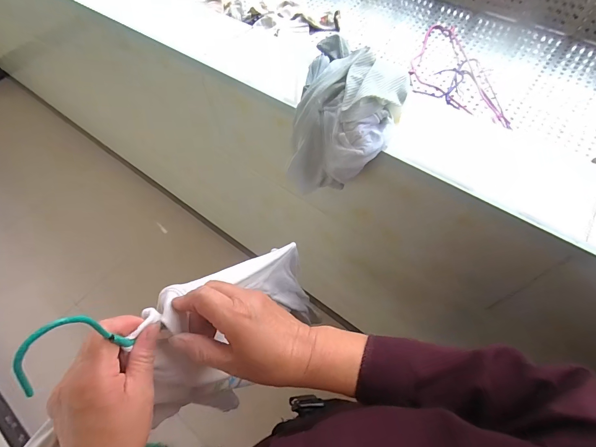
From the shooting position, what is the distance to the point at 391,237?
564 millimetres

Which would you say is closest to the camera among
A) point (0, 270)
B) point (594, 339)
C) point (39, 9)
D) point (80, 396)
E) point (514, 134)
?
point (80, 396)

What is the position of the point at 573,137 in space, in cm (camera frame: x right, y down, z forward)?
(52.4, -16.3, 61.9)

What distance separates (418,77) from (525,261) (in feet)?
1.551

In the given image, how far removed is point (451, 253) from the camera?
0.504 m

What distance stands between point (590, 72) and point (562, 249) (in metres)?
0.609

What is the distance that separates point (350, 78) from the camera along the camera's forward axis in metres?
0.434

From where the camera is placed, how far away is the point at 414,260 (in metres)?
0.587

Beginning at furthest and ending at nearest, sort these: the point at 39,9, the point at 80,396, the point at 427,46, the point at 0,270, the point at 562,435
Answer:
the point at 39,9, the point at 0,270, the point at 427,46, the point at 80,396, the point at 562,435

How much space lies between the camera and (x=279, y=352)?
26.5 cm

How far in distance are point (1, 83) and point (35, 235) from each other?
1016 millimetres

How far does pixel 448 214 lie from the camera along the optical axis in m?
0.441

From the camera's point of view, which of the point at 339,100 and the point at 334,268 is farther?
the point at 334,268

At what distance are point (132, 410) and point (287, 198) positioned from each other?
0.518 m

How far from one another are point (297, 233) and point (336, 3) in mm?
647

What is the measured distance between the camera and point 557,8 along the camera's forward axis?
0.733 meters

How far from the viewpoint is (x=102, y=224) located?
1.760m

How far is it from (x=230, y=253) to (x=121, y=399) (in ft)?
4.032

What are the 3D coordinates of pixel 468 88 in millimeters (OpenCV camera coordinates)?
(362, -286, 690)

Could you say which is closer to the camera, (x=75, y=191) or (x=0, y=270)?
(x=0, y=270)

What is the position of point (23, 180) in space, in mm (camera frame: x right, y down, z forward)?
(-1613, -253, 1913)

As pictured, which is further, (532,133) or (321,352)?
(532,133)

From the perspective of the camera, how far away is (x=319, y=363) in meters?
0.266
